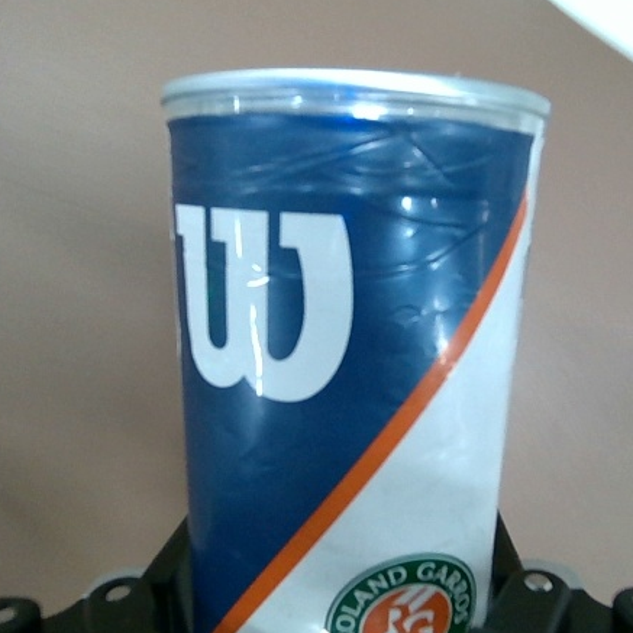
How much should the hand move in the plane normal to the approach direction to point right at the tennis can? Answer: I'd say 0.5 cm right and 6.2 cm up.
